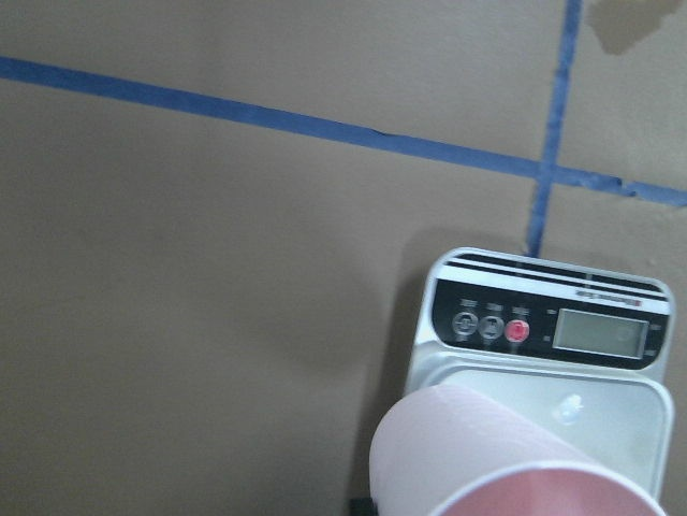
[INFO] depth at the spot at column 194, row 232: 25.0 centimeters.
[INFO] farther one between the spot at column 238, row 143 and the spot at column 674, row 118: The spot at column 674, row 118.
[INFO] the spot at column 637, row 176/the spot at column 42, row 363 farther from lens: The spot at column 637, row 176.
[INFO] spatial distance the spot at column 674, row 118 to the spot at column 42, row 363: 37.1 centimeters.
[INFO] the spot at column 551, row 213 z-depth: 28.4 centimeters.
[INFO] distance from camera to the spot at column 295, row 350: 26.1 centimeters.
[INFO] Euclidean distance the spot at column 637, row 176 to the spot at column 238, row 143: 22.9 centimeters.
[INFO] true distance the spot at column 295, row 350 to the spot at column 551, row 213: 16.3 centimeters.
